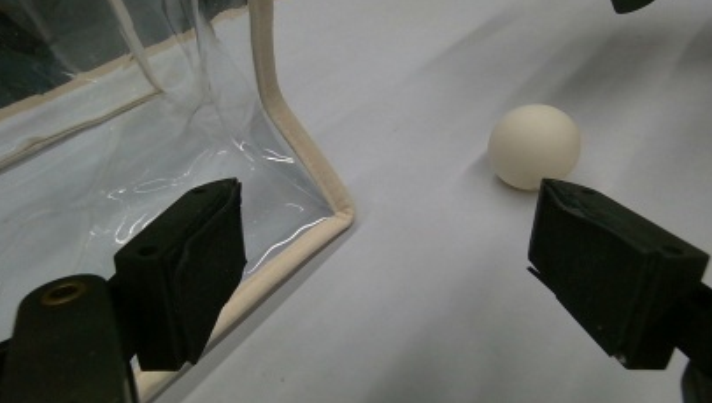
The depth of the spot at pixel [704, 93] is 22 centimeters.
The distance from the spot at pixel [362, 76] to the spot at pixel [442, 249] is 18 centimeters.
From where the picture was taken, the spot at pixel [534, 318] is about 14 centimeters away.
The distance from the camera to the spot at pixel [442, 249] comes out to 17 centimeters.
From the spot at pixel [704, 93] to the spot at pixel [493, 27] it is 16 centimeters.
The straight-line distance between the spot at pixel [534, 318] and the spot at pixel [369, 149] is 13 centimeters.
